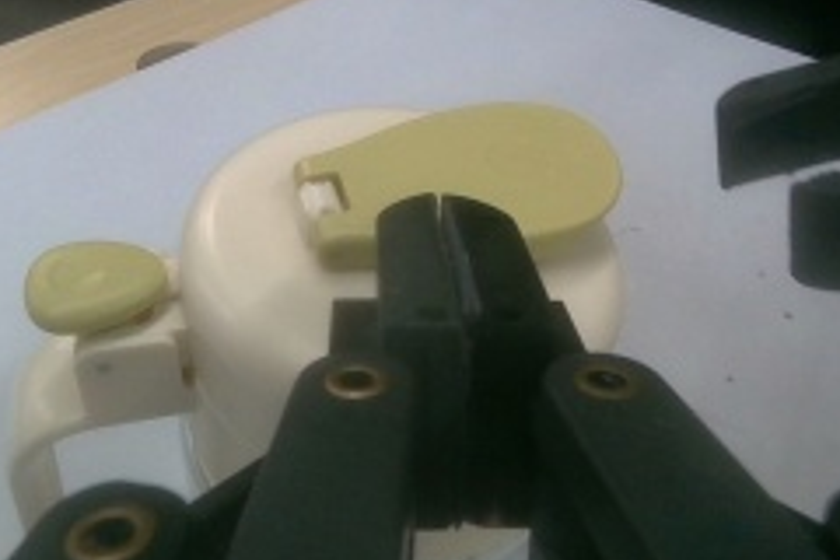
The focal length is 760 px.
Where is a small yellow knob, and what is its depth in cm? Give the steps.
Location: (96, 281)
Endpoints: (26, 290), (173, 290)
Apparent span = 173 − 26 = 147 px
Actual span ≈ 2.2 cm
Depth = focal length × actual span / apparent span = 760 × 2.2 / 147 = 11.4 cm
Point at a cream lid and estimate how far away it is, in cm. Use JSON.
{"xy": [253, 229], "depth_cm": 11.1}
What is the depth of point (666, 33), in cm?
46.0
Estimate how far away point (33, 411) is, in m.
0.114
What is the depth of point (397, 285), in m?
0.082
